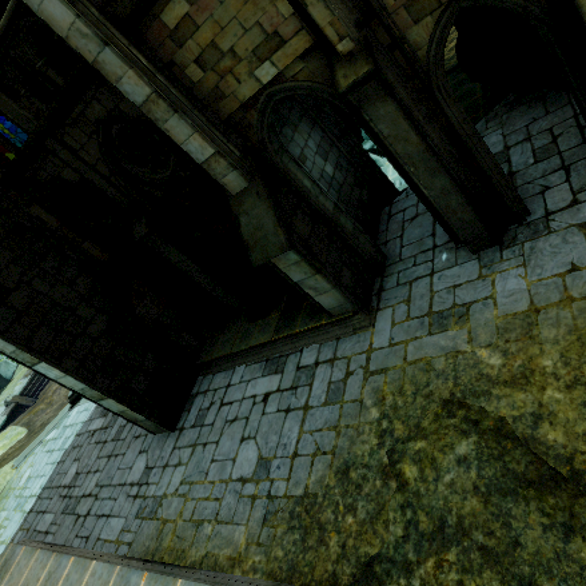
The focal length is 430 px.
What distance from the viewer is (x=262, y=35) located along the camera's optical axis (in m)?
5.87

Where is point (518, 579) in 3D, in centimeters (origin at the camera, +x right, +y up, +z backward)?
(229, -286, -456)

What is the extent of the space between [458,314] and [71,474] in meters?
13.3

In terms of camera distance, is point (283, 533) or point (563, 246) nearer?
point (563, 246)

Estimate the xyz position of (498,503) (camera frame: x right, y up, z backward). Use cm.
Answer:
(237, -238, -508)

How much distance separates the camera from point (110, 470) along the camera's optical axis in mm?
12838

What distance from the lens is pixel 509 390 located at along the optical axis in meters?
5.82

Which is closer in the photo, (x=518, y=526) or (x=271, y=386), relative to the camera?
(x=518, y=526)

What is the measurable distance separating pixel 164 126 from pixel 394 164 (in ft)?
12.9

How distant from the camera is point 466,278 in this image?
294 inches

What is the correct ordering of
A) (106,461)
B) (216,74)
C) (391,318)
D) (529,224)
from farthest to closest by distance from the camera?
(106,461)
(391,318)
(529,224)
(216,74)

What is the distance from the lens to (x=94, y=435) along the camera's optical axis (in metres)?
15.2

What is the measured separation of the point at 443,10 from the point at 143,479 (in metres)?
11.6

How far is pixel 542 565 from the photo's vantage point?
14.7ft

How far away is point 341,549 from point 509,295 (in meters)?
4.44

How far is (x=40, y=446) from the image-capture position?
18.6 metres

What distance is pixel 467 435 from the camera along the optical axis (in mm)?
5762

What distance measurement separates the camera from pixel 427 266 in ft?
27.5

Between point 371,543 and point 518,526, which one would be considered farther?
point 371,543

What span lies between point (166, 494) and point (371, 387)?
5.61 meters

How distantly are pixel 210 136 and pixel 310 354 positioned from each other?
493cm

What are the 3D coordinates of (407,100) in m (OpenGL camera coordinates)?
(1.70, 2.84, -5.93)

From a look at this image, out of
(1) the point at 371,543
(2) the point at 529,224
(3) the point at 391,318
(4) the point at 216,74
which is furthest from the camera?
(3) the point at 391,318
